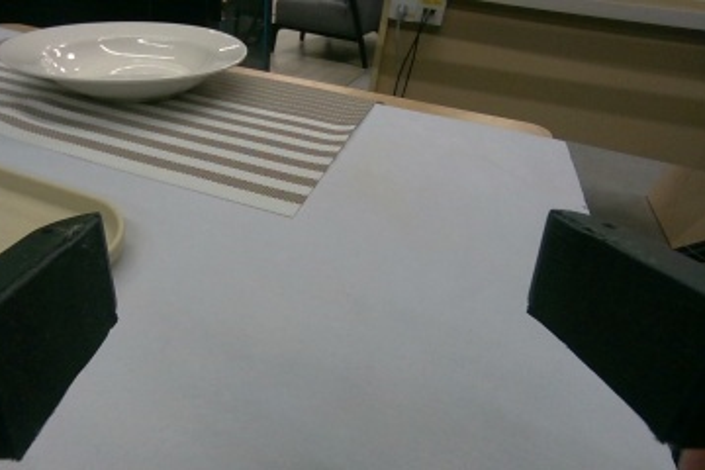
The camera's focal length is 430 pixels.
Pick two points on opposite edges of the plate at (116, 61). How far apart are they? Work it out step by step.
Physical span ~ 18.8 cm
Edge pixels: (2, 61), (239, 61)
Span in pixels = 239 - 2 = 237 px
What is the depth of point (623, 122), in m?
1.274
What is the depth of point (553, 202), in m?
0.275
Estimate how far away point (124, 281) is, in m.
0.195
